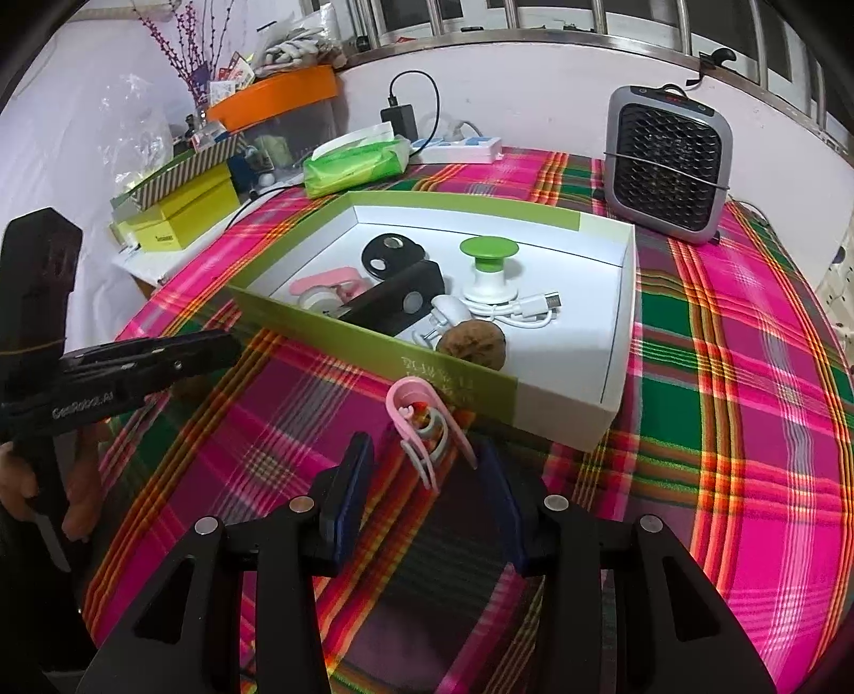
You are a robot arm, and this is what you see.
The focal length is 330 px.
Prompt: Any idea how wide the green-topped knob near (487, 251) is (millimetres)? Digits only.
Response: 27

